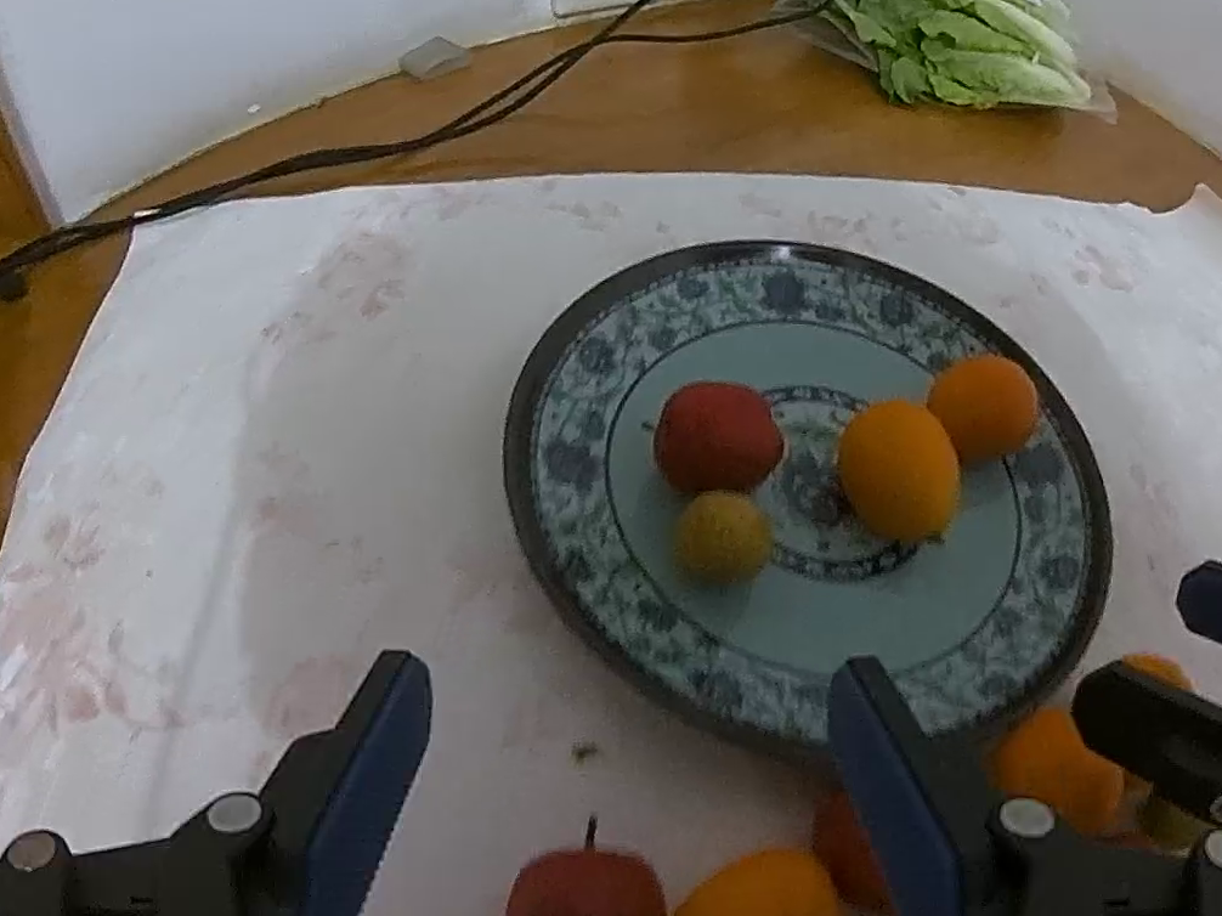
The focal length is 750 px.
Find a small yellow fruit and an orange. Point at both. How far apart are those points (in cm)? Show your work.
Small yellow fruit: at (724, 537), depth ≈ 16.9 cm
Orange: at (900, 467), depth ≈ 17.8 cm
Offset in the image plane ≈ 4.9 cm
Depth offset = 17.8 - 16.9 = 0.9 cm
Straight-line distance = √(offset in the image plane² + depth offset²) = √(4.9² + 0.9²) = 5.0 cm
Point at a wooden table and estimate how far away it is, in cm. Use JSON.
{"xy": [657, 94], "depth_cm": 36.6}
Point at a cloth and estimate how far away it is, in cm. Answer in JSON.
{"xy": [232, 434], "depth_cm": 20.9}
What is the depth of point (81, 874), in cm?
6.1
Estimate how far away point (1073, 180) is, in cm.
35.7
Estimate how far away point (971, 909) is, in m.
0.063
